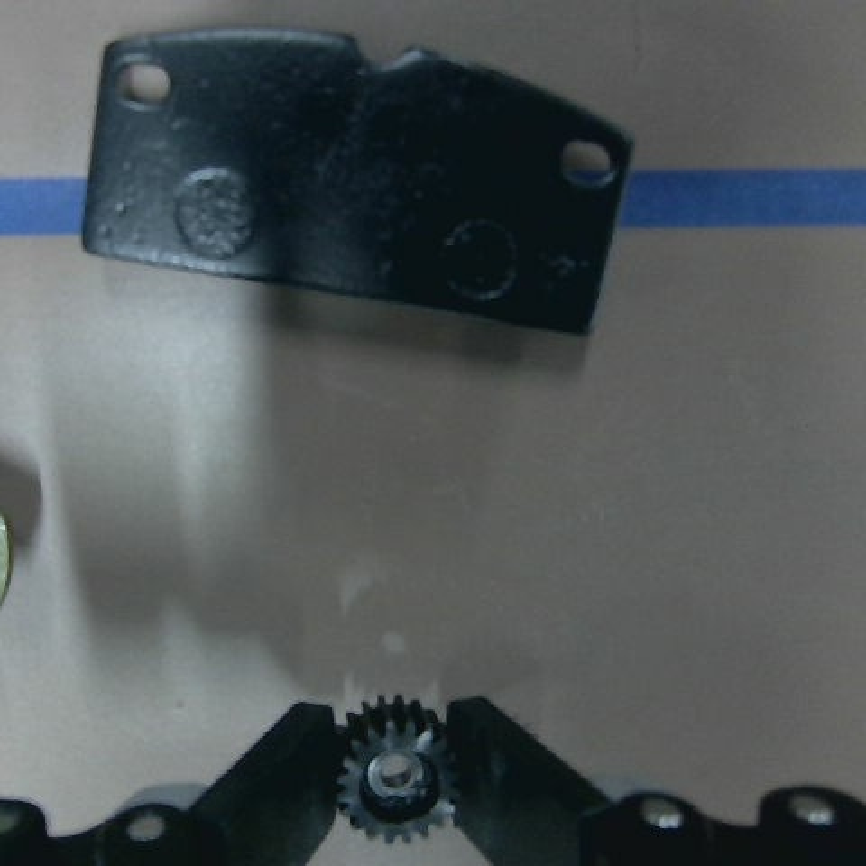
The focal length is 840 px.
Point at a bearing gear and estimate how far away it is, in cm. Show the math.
Pixel: (396, 765)
Edge pixels: (341, 769), (451, 769)
Size in pixels = 451 - 341 = 110 px
Physical size ≈ 1.8 cm
Depth = focal length * physical size / size in pixels = 840 * 1.8 / 110 = 13.7 cm
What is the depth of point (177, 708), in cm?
17.1
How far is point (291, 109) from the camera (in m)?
0.136
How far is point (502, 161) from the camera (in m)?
0.139
